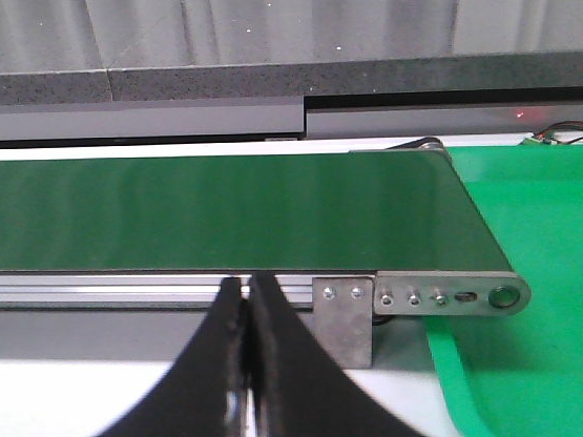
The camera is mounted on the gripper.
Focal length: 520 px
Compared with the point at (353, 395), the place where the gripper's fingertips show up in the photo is higher.
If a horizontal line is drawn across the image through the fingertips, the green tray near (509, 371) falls below it.
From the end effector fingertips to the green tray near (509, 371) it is 26 cm.
